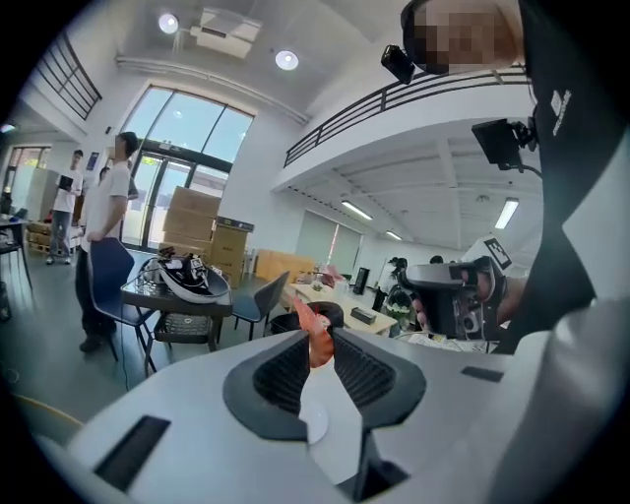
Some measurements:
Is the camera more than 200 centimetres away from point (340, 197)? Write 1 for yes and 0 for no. 1
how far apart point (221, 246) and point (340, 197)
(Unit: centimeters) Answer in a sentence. In the real scene, point (221, 246) and point (340, 197) are separated by 307 centimetres, point to point.
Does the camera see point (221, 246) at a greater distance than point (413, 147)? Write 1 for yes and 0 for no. 1
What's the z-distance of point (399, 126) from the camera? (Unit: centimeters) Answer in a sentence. The camera depth at point (399, 126) is 109 centimetres.
